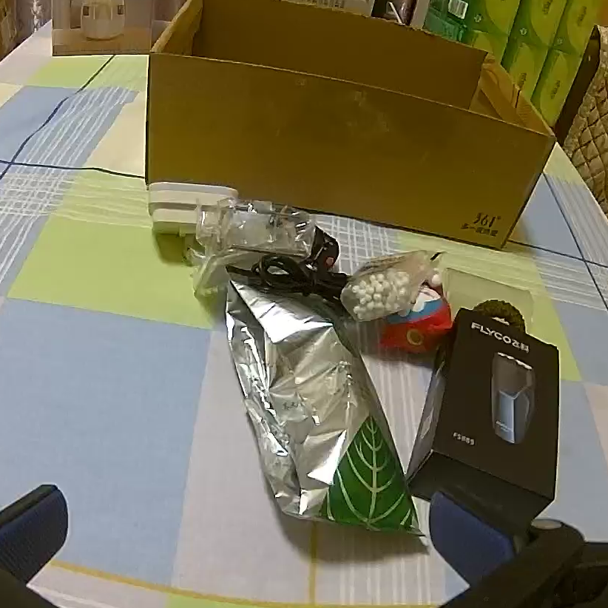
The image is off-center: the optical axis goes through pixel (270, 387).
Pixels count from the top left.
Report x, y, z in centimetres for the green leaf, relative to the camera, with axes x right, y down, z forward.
(5.9, 6.7, 26.7)

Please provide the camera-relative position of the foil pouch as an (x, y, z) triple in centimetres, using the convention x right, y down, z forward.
(3.6, 4.0, 27.3)

